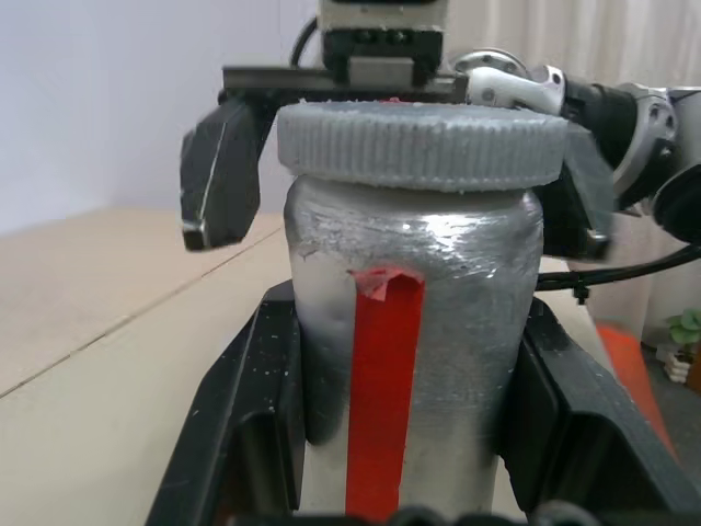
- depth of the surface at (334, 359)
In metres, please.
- The surface at (334, 359) sits about 0.068 m away.
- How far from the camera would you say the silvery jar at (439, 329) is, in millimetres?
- It's roughly 61 mm from the lens.
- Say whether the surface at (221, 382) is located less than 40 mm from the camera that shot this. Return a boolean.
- False
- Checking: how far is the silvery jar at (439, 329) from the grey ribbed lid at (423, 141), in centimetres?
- I'd say 2.6 cm.
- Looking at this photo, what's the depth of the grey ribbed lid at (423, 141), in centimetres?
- It's roughly 5.4 cm from the lens.
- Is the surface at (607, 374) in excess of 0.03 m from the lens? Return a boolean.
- True
